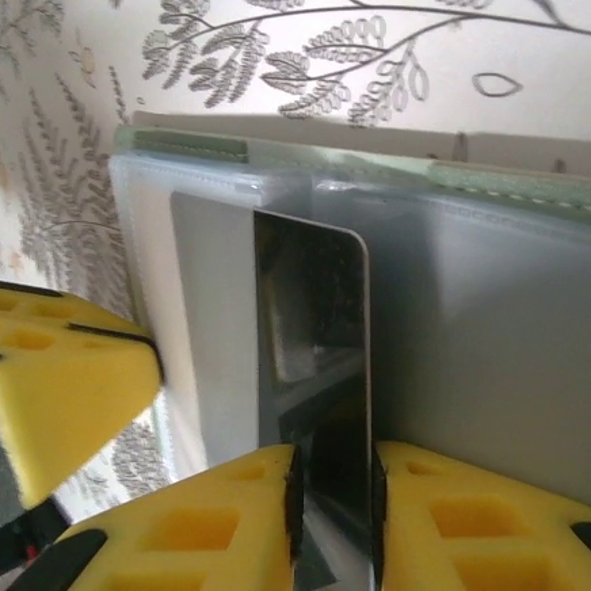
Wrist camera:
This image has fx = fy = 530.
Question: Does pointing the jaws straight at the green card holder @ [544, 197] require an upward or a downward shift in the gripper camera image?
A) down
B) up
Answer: B)

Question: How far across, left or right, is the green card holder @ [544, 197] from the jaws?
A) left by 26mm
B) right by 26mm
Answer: B)

